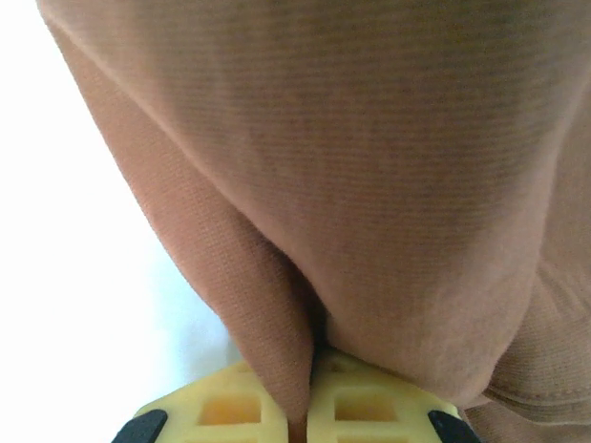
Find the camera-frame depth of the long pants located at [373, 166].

around 5 cm

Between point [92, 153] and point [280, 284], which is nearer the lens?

point [280, 284]

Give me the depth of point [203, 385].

around 7 cm

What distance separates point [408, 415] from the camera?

around 6 cm

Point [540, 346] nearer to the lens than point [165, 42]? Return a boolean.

false

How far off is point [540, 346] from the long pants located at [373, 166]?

around 10 cm

